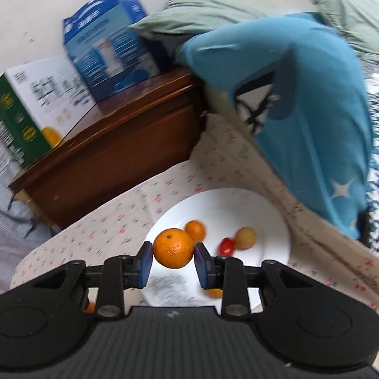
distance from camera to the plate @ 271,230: 9.9 inches.
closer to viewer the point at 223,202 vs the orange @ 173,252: The orange @ 173,252.
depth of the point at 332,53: 3.8 inches.
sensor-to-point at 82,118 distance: 19.9 inches.
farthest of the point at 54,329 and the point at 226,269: The point at 226,269.
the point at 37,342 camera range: 1.3 inches.
